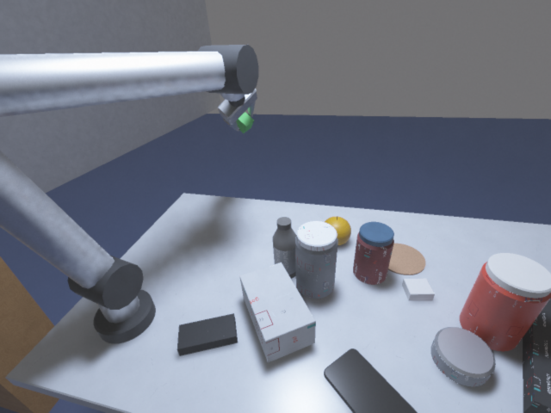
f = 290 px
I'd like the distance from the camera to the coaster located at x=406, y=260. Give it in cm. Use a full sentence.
The z-distance from the camera to the coaster located at x=406, y=260 is 67.6 cm.

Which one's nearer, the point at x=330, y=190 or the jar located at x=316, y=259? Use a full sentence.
In the depth comparison of the point at x=330, y=190 and the jar located at x=316, y=259, the closer one is the jar located at x=316, y=259.

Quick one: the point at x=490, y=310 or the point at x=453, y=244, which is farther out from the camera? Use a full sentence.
Comparing the point at x=453, y=244 with the point at x=490, y=310, the object at greater depth is the point at x=453, y=244.

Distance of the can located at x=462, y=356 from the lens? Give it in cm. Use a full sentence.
The distance between the lens and the can located at x=462, y=356 is 45.4 cm.

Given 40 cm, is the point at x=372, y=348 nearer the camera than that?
No

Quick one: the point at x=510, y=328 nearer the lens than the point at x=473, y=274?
Yes

